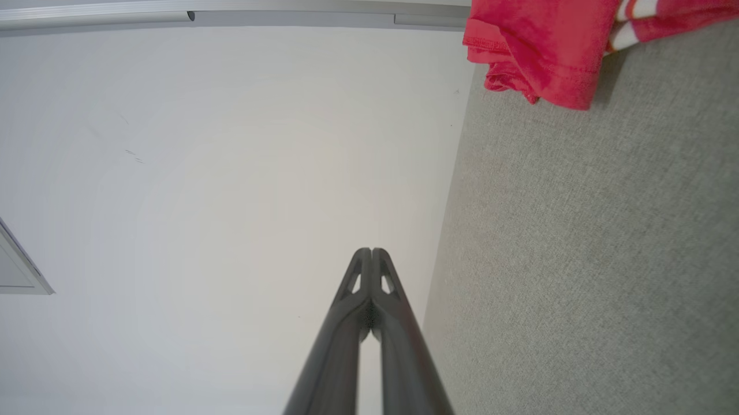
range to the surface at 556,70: 0.157 metres
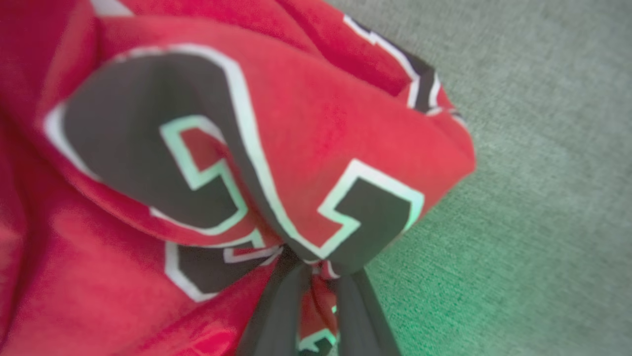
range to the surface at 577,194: 0.076 metres
